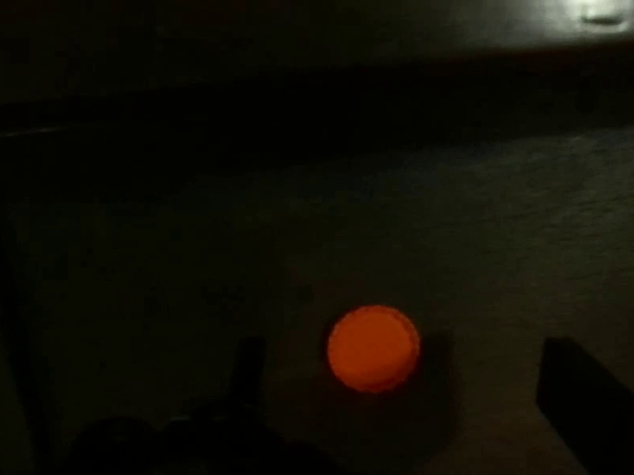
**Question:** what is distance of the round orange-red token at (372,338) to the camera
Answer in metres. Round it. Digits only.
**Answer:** 0.20

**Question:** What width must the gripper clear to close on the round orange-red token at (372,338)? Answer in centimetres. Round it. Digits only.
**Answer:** 3

